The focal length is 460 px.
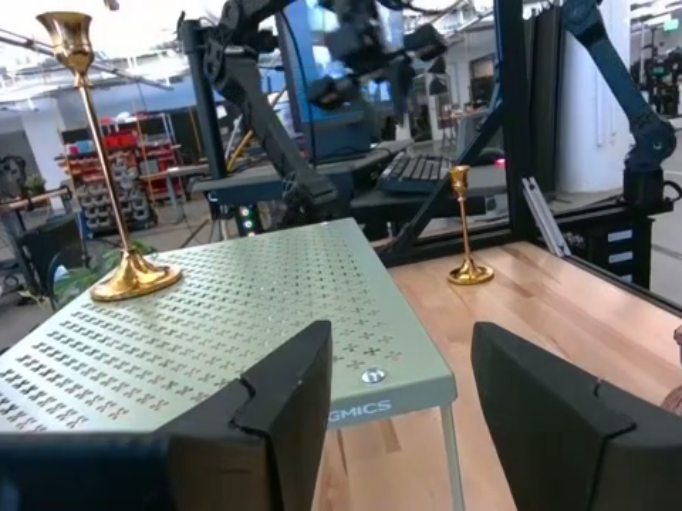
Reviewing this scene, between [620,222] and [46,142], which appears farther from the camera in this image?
[46,142]

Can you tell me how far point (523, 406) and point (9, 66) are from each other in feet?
15.44

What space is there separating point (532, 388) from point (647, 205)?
3.010 feet

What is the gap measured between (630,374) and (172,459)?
1.636 ft

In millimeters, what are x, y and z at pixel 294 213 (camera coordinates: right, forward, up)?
(-73, 745, 67)

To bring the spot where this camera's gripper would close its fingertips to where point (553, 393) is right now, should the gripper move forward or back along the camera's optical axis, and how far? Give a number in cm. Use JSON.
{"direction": "back", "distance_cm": 4.0}

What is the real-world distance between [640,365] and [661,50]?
178.01 inches

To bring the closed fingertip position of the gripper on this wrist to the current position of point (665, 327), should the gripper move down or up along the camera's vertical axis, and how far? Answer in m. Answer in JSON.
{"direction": "down", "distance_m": 0.061}

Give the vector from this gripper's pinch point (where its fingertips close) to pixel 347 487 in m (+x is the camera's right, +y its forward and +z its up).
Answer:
(-0.010, 0.243, -0.159)

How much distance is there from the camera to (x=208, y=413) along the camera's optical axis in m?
0.06

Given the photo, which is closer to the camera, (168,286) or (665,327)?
(168,286)

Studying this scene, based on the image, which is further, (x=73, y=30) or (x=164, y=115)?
(x=164, y=115)

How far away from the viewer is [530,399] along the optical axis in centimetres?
7.6

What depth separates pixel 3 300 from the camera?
301.7 cm

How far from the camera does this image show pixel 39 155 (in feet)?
12.82

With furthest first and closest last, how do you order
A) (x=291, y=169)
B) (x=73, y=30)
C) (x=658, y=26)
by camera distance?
1. (x=658, y=26)
2. (x=291, y=169)
3. (x=73, y=30)

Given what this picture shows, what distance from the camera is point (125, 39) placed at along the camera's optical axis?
3641mm

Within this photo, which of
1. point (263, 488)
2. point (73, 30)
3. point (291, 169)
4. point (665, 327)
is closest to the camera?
point (263, 488)

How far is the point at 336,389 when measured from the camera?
0.19 metres

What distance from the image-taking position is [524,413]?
7.8 cm

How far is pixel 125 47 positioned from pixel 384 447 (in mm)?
4110

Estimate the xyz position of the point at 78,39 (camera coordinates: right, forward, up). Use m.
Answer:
(-0.173, 0.311, 0.143)

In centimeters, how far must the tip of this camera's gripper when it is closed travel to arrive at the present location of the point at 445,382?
8.3

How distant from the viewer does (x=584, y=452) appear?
6.1 cm

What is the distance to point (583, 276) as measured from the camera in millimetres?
638

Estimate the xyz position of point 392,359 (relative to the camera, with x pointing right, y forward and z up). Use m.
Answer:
(0.023, 0.199, -0.046)
